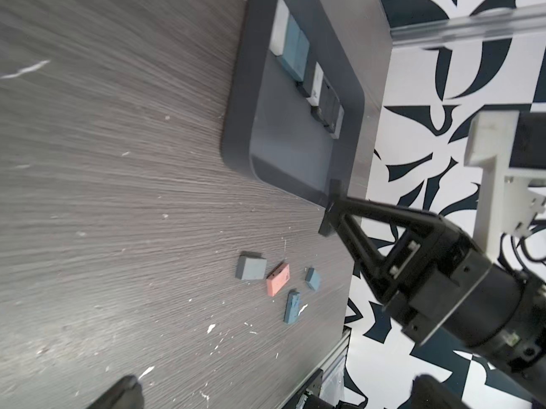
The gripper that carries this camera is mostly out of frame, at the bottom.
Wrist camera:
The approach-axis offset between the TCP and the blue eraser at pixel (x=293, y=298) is 291 mm.
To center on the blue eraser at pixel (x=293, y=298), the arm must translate right.
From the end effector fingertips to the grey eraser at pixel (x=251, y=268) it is 236 mm.
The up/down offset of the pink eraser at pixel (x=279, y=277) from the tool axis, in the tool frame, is 139 mm down.
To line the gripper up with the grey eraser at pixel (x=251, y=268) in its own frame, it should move 23 mm left and 95 mm down.
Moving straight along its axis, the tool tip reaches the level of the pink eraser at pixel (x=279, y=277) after 261 mm.
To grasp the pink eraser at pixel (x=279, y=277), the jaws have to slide right.
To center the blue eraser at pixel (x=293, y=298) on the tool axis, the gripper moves 36 mm right and 197 mm down.
